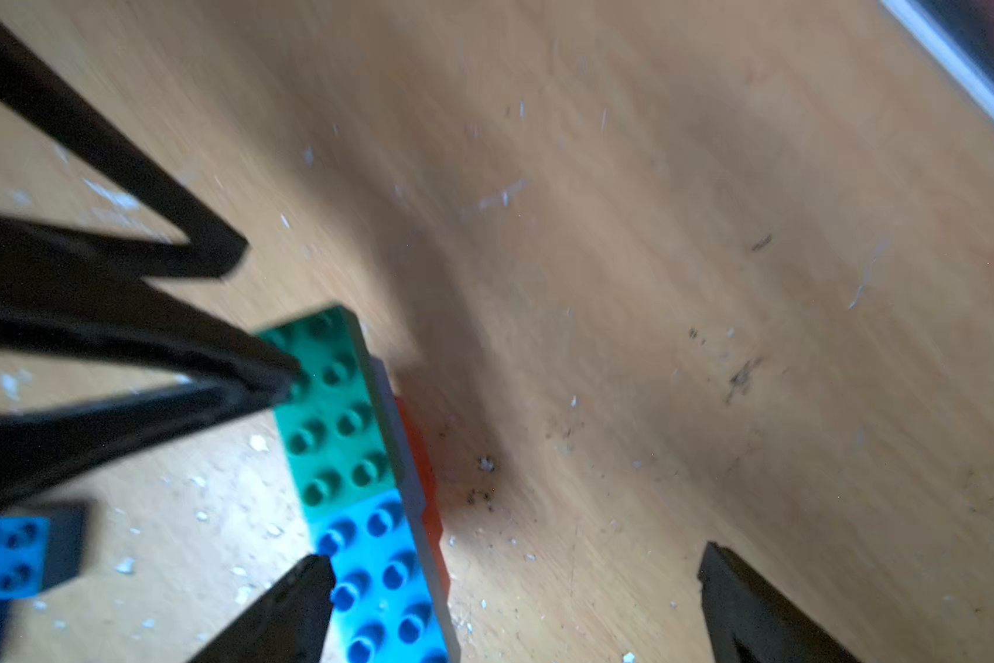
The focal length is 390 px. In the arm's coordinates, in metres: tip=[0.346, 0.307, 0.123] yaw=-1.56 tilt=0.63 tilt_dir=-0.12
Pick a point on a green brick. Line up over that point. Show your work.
Green brick: pixel (334, 426)
Where the gripper would land: (488, 490)
Error right in the picture ≈ -0.051 m
Error up in the picture ≈ 0.032 m
Picture right, in the arm's axes = (cos(yaw), sin(yaw)) = (cos(-1.56), sin(-1.56)) = (0.011, -1.000)
Picture up, in the arm's axes = (-sin(yaw), cos(yaw)) = (1.000, 0.011)
Move = error right · picture right + error up · picture up = -0.051 · (0.011, -1.000) + 0.032 · (1.000, 0.011) = (0.031, 0.051) m
Target = tip + move = (0.346, 0.307) + (0.031, 0.051) = (0.377, 0.358) m
Length of the move = √(0.031² + 0.051²) = 0.060 m
Already lined up (within 0.02 m)? 0.060 ≥ 0.02, so no
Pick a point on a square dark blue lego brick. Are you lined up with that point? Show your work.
Square dark blue lego brick: pixel (38, 550)
Where the gripper would land: (488, 490)
Error right in the picture ≈ -0.198 m
Error up in the picture ≈ -0.021 m
Picture right, in the arm's axes = (cos(yaw), sin(yaw)) = (cos(-1.56), sin(-1.56)) = (0.011, -1.000)
Picture up, in the arm's axes = (-sin(yaw), cos(yaw)) = (1.000, 0.011)
Move = error right · picture right + error up · picture up = -0.198 · (0.011, -1.000) + (-0.021) · (1.000, 0.011) = (-0.023, 0.198) m
Target = tip + move = (0.346, 0.307) + (-0.023, 0.198) = (0.323, 0.505) m
Length of the move = √((-0.023)² + 0.198²) = 0.199 m
Lined up (within 0.02 m)? 0.199 ≥ 0.02, so no
